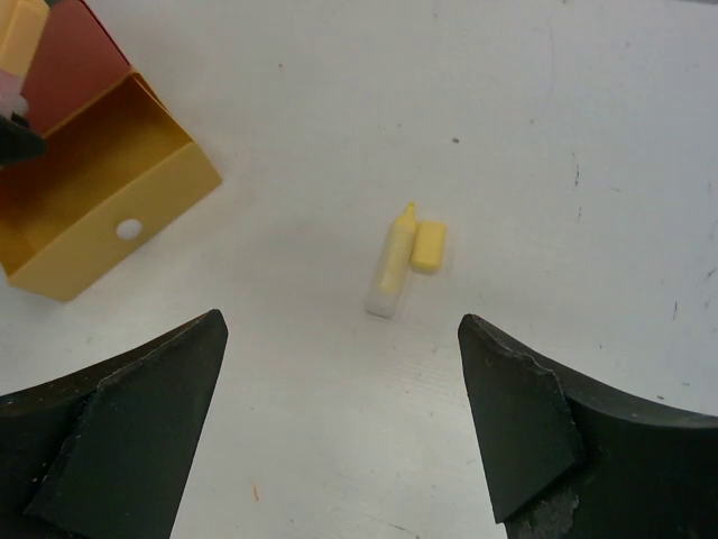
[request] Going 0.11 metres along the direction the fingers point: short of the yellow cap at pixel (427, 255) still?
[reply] yep
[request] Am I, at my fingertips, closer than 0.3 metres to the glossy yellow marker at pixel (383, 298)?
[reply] yep
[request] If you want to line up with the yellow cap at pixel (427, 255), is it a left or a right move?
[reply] right
